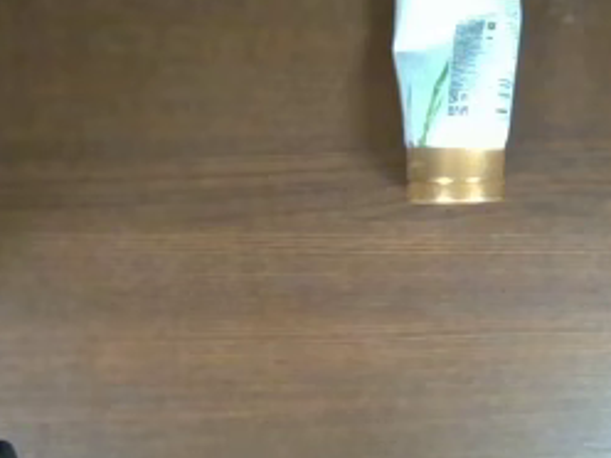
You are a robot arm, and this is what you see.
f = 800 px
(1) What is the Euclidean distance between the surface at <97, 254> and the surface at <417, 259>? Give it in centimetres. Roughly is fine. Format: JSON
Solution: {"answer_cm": 16}
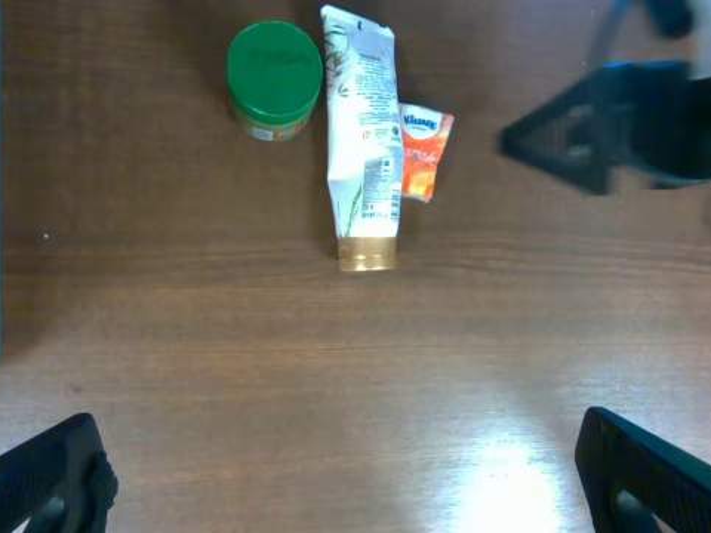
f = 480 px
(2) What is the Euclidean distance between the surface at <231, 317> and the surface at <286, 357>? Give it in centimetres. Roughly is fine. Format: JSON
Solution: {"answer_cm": 6}
